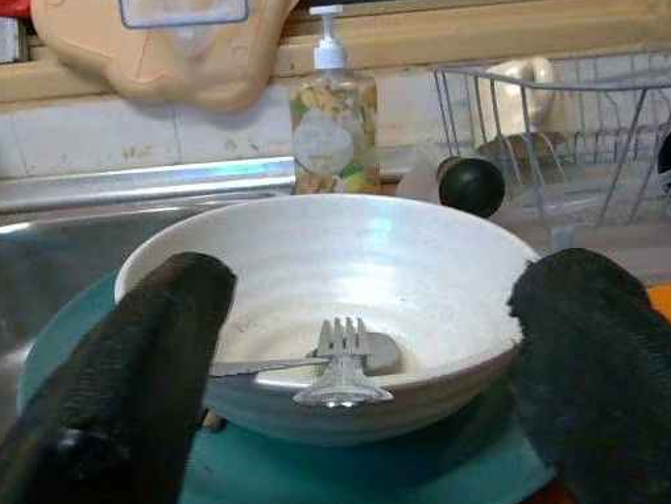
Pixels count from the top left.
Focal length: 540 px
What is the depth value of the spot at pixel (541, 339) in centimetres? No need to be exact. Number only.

9

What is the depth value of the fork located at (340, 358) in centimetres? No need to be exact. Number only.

23

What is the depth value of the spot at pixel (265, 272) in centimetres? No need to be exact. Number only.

27

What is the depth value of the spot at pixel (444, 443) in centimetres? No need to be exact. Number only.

20

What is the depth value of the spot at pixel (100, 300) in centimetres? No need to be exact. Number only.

27

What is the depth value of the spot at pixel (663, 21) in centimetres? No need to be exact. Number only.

56

